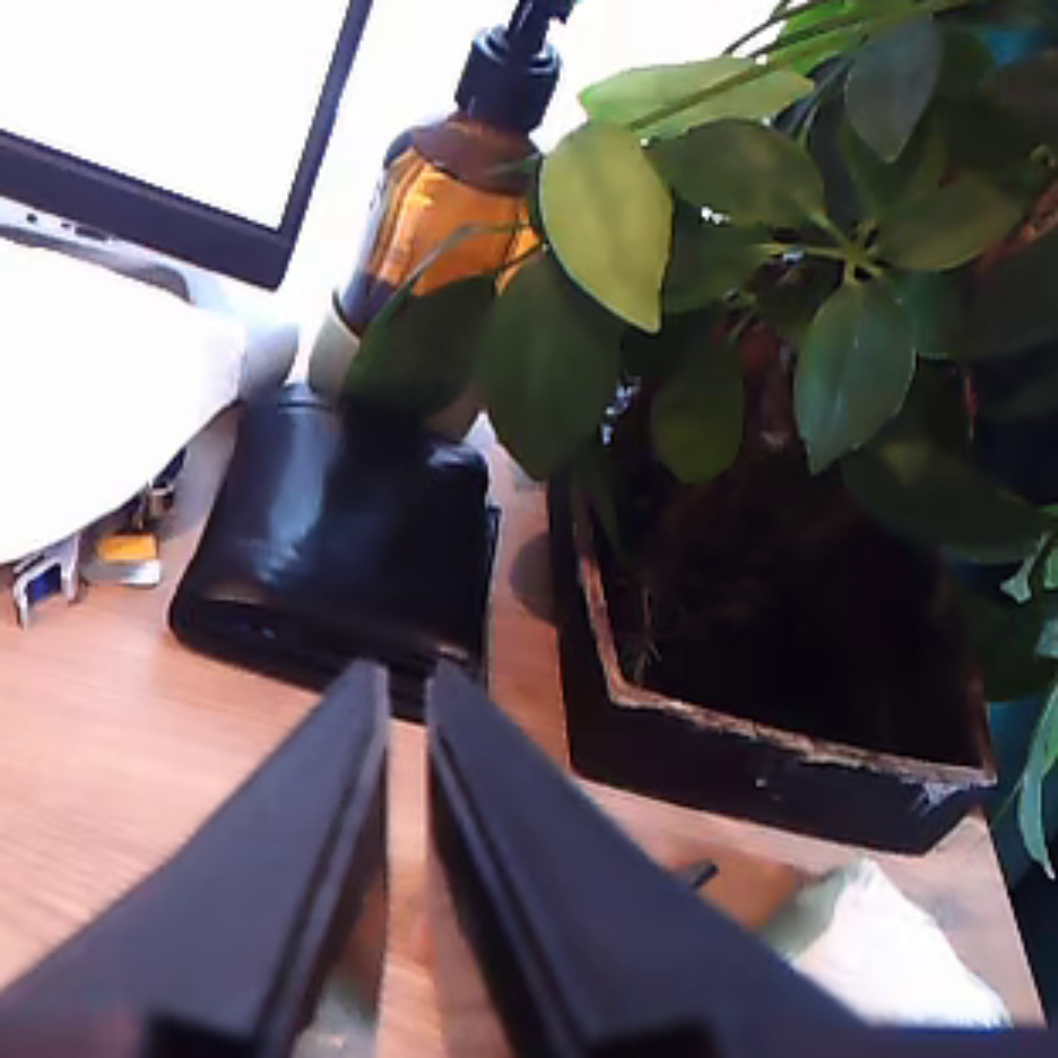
**Question:** Printed on a clear overhead transparency and flipped over, which side of the black wallet would the potted plant show up on, right or left?
a) right b) left
**Answer:** b

**Question:** In the camera view, does sliding the potted plant away from the black wallet mean moving it right or left?
a) left b) right
**Answer:** b

